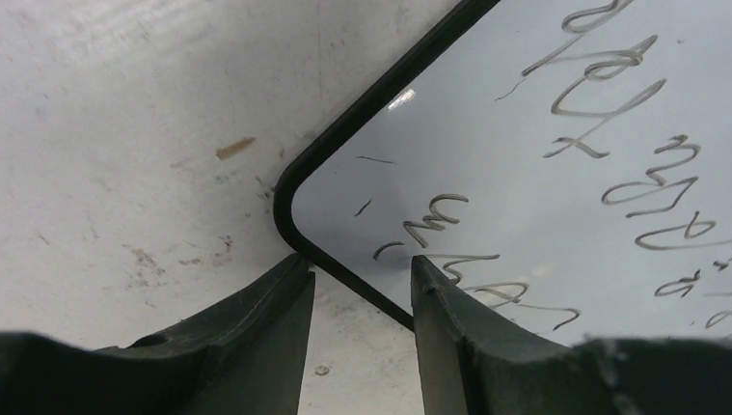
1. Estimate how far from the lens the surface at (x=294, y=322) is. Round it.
12 centimeters
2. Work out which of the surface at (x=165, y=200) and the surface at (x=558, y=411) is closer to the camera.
the surface at (x=558, y=411)
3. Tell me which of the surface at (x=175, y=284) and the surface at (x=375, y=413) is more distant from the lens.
the surface at (x=375, y=413)
